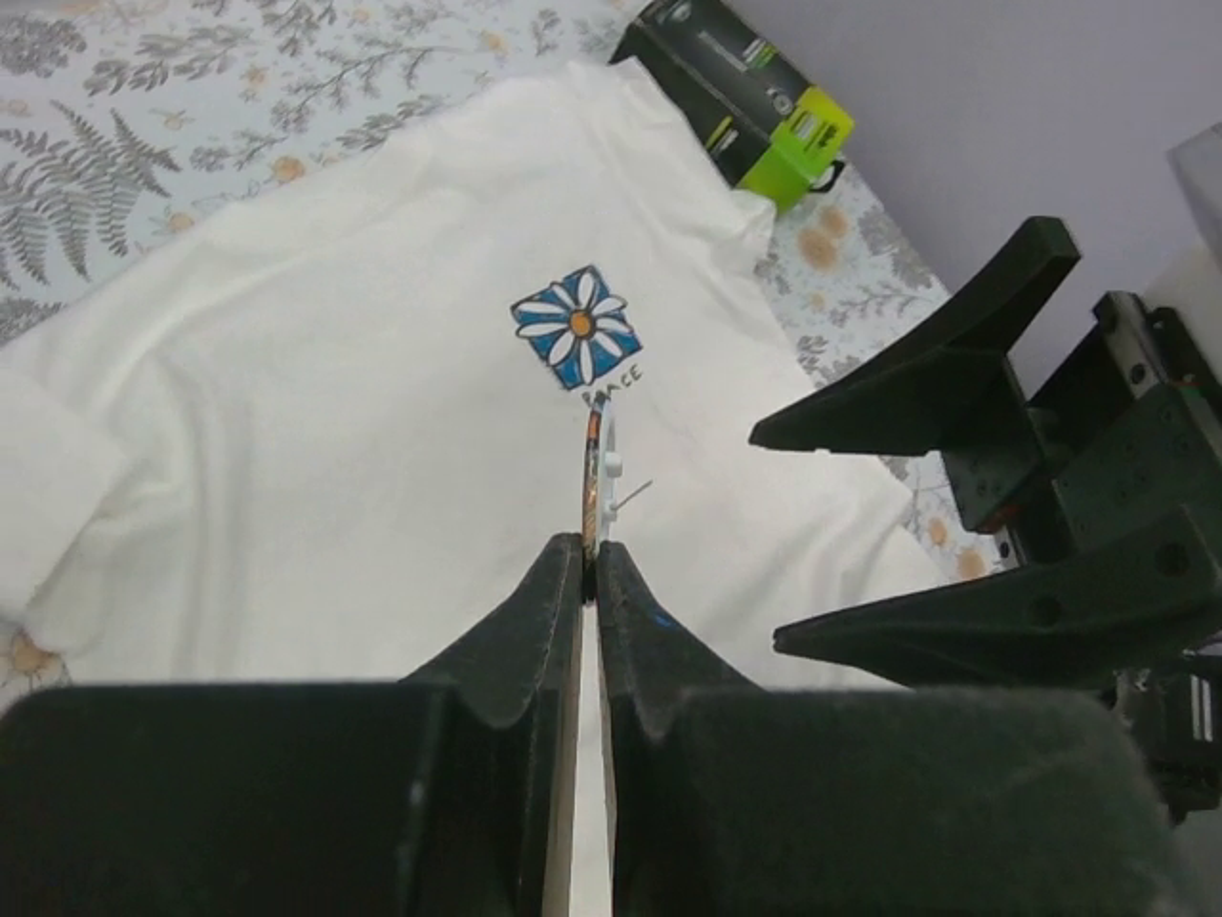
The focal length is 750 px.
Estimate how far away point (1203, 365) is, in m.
0.198
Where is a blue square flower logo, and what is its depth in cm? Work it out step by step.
Position in the image: (575, 325)
Edge pixels: (550, 287), (606, 371)
Span in pixels = √((606 − 550)² + (371 − 287)²) = 101 px
Physical span ≈ 6.8 cm
Depth = focal length × physical span ÷ span in pixels = 750 × 6.8 ÷ 101 = 50.5 cm
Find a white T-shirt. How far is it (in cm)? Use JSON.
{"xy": [302, 434], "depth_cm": 40.2}
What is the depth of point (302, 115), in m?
0.468
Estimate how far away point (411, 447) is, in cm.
42.5
